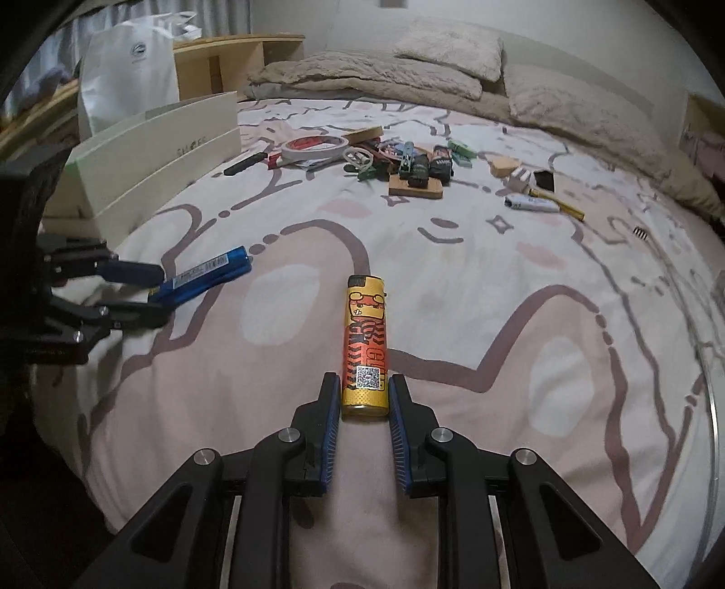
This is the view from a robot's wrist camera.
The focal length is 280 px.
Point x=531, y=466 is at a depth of 60 mm.
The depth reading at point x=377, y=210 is 229 mm.
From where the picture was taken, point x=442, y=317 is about 152 mm away.
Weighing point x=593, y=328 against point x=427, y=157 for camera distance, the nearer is point x=593, y=328.
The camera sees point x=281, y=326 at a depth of 144 mm.
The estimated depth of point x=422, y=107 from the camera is 586 mm.
